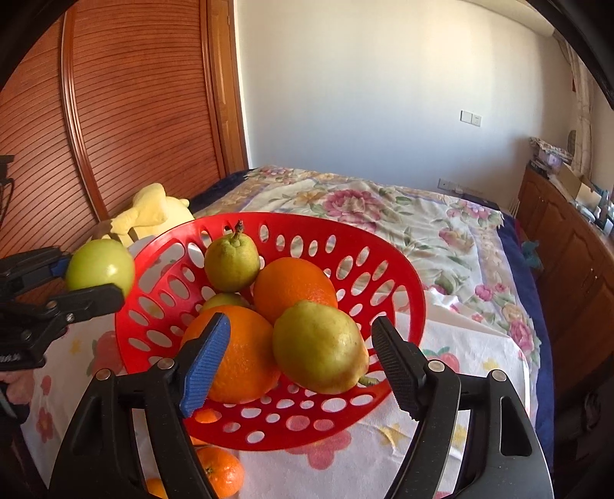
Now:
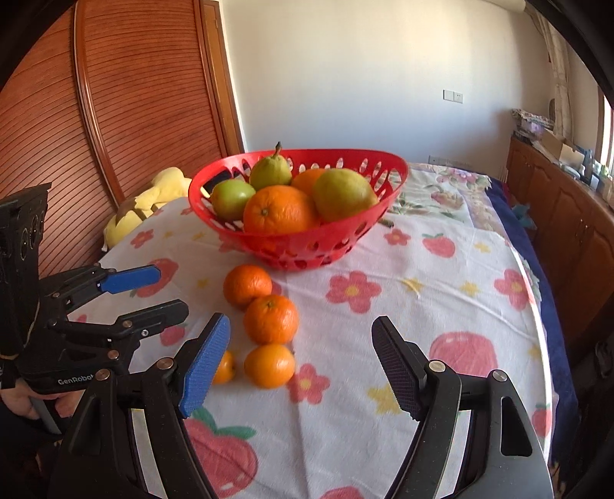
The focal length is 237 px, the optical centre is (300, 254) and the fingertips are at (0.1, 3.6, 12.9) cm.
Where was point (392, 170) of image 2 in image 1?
[400, 283]
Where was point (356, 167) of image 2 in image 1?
[352, 257]
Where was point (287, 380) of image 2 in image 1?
out of view
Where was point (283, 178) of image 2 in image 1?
[246, 271]
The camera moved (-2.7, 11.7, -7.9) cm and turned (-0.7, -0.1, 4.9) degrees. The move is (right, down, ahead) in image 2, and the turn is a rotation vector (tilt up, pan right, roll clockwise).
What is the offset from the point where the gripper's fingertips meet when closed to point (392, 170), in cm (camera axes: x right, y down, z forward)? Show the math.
Same point in image 1: (400, 283)
Lens distortion: too large to triangulate
Depth by eye ≈ 25.5 cm
Right of the camera ≈ 10.9 cm
Down from the camera ≈ -10.1 cm
Offset = (right, down, depth) - fingertips = (10.9, -10.1, 25.5) - (0.1, 3.6, 12.9) = (10.8, -13.7, 12.6) cm
Between the fingers? no
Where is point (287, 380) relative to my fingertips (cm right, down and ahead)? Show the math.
Same point in image 1: out of view, so can't triangulate
Depth by eye ≈ 16.1 cm
Right of the camera ≈ -1.0 cm
Down from the camera ≈ 9.6 cm
Offset = (right, down, depth) - fingertips = (-1.0, 9.6, 16.1) - (0.1, 3.6, 12.9) = (-1.1, 6.0, 3.2) cm
Between the fingers? no
